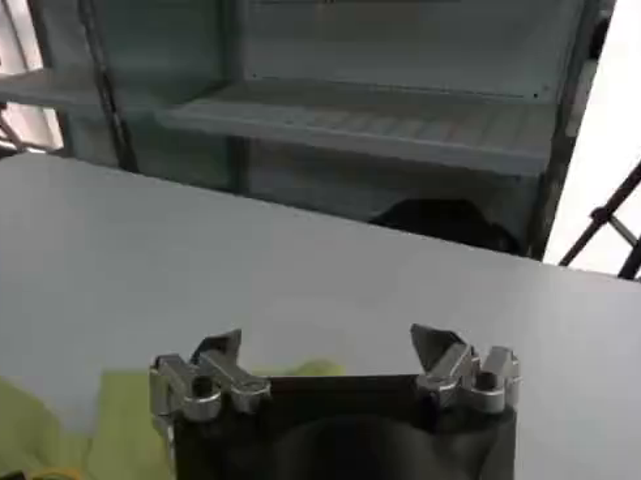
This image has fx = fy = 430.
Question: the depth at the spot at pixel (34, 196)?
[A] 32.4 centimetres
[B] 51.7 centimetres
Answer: B

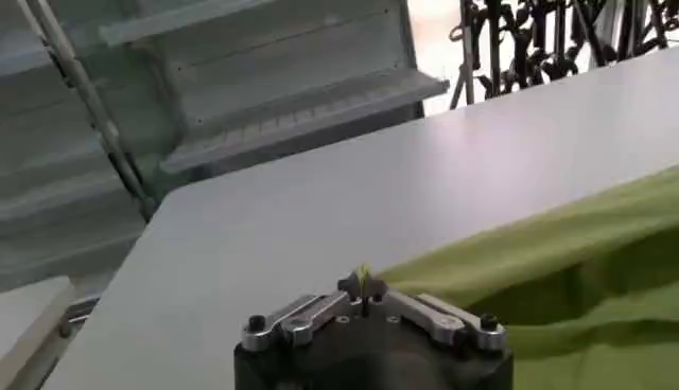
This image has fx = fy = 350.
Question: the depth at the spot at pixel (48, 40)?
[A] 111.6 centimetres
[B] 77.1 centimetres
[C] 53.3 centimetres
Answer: B

